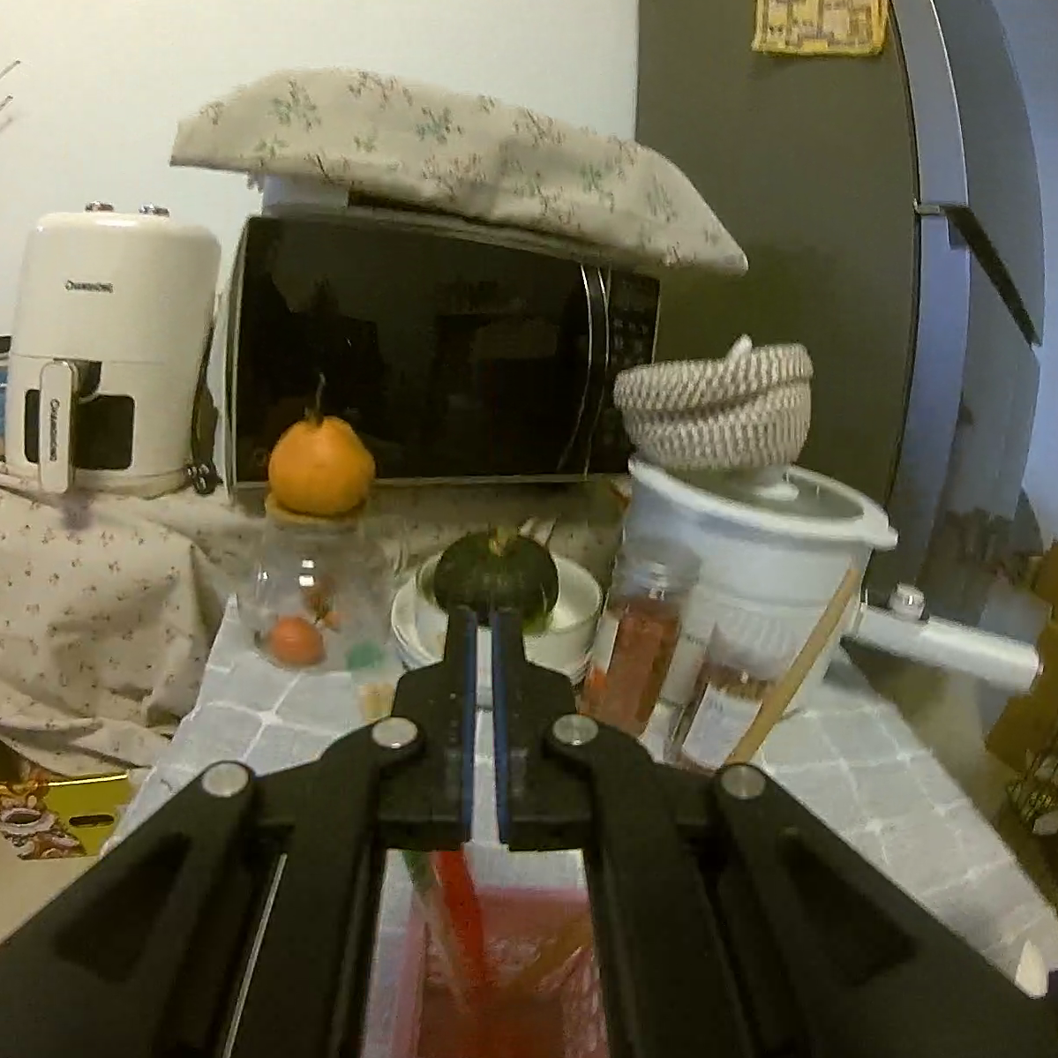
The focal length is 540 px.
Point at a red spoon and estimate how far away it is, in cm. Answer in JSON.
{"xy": [458, 905], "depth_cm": 13.8}
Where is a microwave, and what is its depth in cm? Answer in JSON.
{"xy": [436, 358], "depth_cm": 49.1}
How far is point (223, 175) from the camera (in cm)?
61.0
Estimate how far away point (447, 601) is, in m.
0.400
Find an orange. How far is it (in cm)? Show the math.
Location: (321, 464)
Edges: (269, 487), (354, 433)
Apparent span = √((354 - 269)² + (487 - 433)²) = 101 px
True span ≈ 7.5 cm
Distance = focal length × true span / apparent span = 540 × 7.5 / 101 = 40.1 cm
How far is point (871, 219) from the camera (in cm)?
45.9
